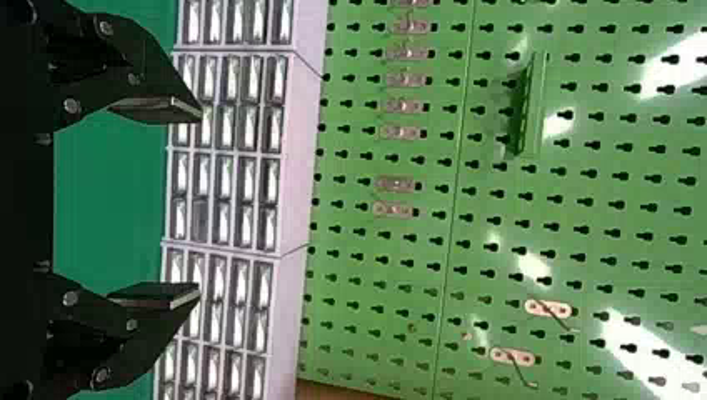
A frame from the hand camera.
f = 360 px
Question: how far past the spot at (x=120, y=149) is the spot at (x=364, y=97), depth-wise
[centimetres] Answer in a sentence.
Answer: Subtracting the depth of the spot at (x=120, y=149) from that of the spot at (x=364, y=97) gives 16.9 cm.

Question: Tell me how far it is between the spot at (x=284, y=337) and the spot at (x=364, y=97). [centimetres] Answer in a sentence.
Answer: The 3D distance between the spot at (x=284, y=337) and the spot at (x=364, y=97) comes to 47.9 cm.

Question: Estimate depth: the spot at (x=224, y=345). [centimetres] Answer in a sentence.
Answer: From the lens, the spot at (x=224, y=345) is about 60.9 cm away.

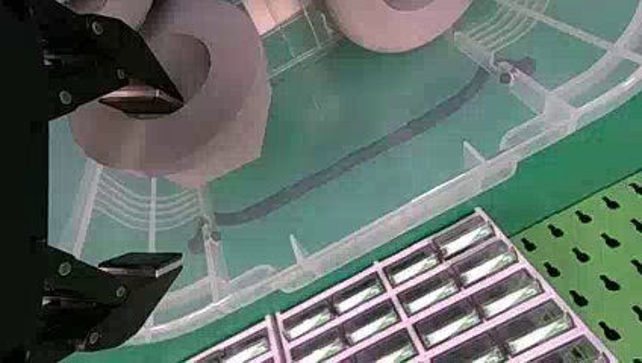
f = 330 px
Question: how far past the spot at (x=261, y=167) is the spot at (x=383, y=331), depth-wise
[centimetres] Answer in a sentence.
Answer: Subtracting the depth of the spot at (x=261, y=167) from that of the spot at (x=383, y=331) gives 20.8 cm.

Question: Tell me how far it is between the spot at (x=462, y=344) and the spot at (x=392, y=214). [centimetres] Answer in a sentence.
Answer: The 3D distance between the spot at (x=462, y=344) and the spot at (x=392, y=214) comes to 30.4 cm.

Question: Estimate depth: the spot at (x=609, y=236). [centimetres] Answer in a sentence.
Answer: From the lens, the spot at (x=609, y=236) is about 50.9 cm away.

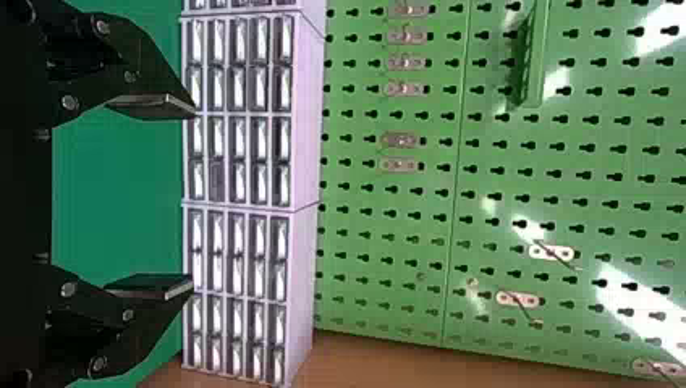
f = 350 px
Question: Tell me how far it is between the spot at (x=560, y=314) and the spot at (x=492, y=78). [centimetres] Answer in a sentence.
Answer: The 3D distance between the spot at (x=560, y=314) and the spot at (x=492, y=78) comes to 47.2 cm.

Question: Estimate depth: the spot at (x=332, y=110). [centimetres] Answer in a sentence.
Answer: From the lens, the spot at (x=332, y=110) is about 72.5 cm away.

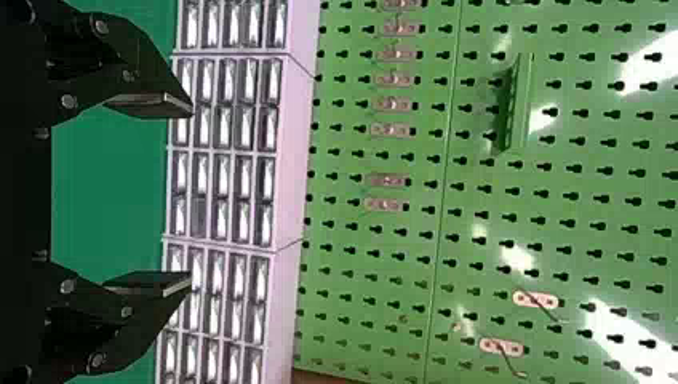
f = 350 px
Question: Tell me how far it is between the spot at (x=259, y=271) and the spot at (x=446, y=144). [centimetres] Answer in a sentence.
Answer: The 3D distance between the spot at (x=259, y=271) and the spot at (x=446, y=144) comes to 41.9 cm.

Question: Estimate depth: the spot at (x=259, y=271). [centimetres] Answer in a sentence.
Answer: From the lens, the spot at (x=259, y=271) is about 59.1 cm away.

